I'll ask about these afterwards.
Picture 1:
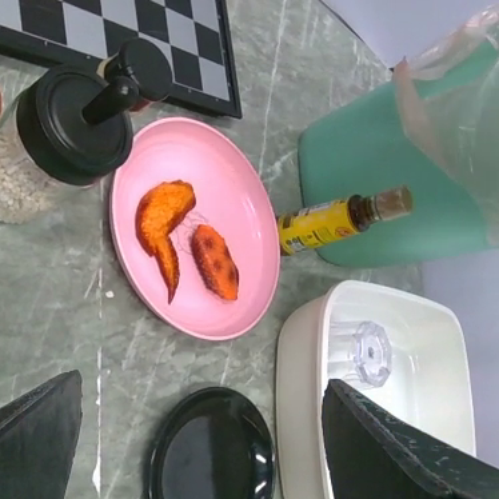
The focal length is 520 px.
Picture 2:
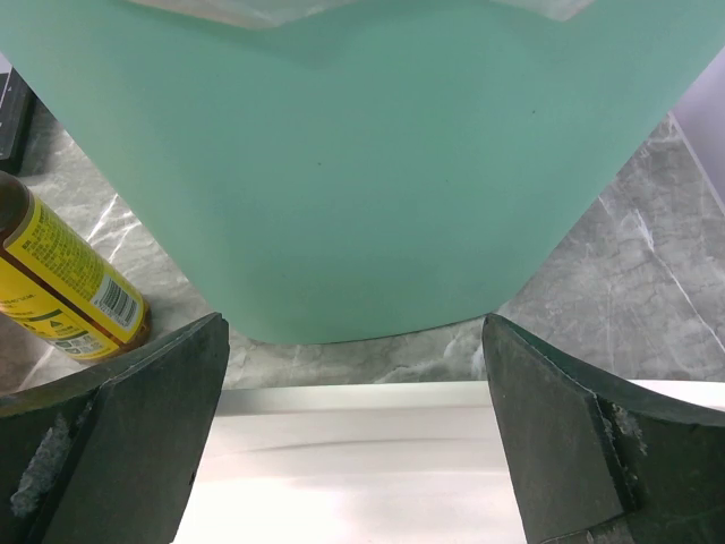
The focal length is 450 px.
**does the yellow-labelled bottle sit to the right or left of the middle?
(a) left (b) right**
a

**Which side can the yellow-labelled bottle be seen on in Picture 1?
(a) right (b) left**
a

